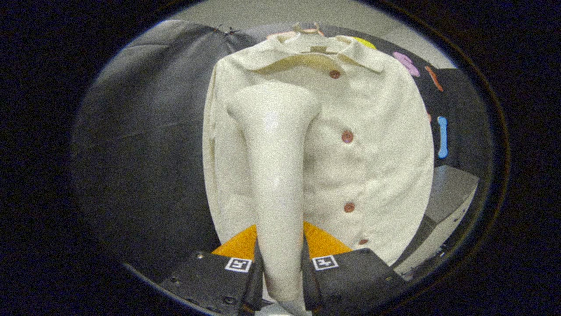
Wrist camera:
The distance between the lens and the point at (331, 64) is 14 cm.
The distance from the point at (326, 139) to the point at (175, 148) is 35 cm.
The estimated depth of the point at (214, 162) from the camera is 20 cm.
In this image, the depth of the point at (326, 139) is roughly 17 cm.
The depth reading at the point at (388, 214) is 16 cm.
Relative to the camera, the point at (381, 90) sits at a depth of 14 cm.
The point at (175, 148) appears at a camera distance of 29 cm.
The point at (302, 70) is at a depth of 16 cm.
